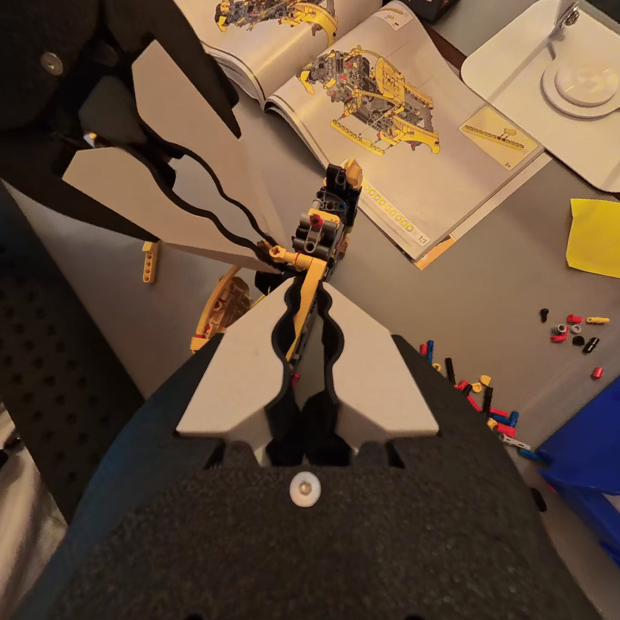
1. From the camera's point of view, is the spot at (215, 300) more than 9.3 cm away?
yes
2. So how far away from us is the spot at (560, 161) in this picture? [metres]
0.279 m
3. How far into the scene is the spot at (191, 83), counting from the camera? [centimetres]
10.5 cm
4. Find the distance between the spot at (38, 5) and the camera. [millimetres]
83 mm
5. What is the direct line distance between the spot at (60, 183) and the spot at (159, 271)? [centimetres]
18.7 cm
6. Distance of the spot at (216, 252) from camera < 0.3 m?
yes
